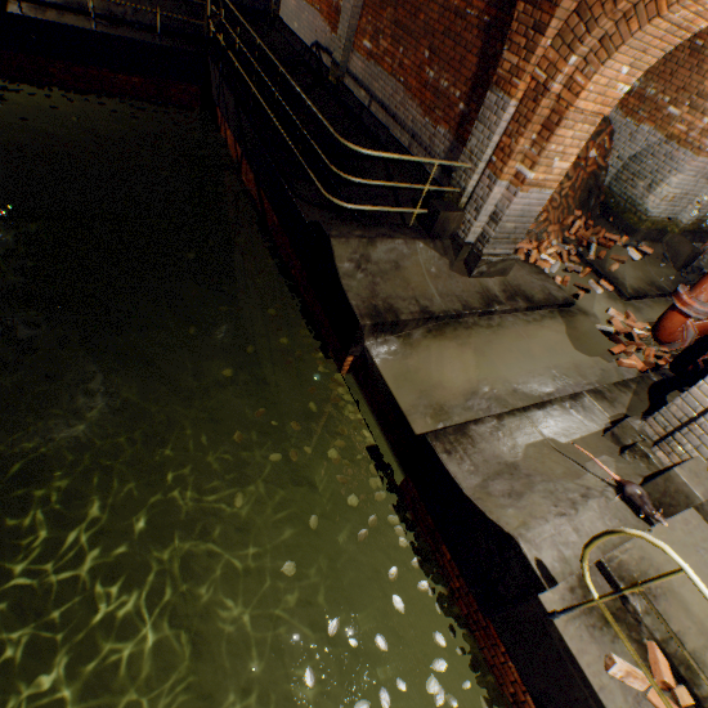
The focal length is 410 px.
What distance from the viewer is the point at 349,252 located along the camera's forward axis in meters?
5.73

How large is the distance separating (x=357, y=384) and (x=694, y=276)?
9223 mm

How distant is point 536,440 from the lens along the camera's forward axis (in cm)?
463

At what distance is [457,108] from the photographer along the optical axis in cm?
647

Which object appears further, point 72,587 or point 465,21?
point 72,587

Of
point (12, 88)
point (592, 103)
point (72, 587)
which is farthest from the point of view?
point (12, 88)

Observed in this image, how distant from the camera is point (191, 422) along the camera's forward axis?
29.6ft

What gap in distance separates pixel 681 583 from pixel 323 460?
529cm

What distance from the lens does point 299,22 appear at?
10798 millimetres

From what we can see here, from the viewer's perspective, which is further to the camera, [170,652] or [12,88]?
[12,88]

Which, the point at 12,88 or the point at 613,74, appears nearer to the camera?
the point at 613,74

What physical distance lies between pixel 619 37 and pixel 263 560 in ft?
29.0

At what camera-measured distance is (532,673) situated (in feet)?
11.1

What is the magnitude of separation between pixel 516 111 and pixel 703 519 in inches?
203

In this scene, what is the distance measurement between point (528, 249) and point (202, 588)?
8.65m

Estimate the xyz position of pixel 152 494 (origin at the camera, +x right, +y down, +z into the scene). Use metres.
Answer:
(-3.91, 2.75, 7.94)

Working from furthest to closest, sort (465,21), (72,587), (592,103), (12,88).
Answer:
1. (12,88)
2. (72,587)
3. (465,21)
4. (592,103)

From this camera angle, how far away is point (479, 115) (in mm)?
5863

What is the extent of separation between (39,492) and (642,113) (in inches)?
553

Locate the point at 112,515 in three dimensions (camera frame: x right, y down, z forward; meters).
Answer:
(-4.51, 3.03, 7.63)

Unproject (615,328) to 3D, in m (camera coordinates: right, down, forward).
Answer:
(4.49, -0.42, 7.04)

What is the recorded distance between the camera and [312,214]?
21.3 ft

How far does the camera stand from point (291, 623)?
6.78 m
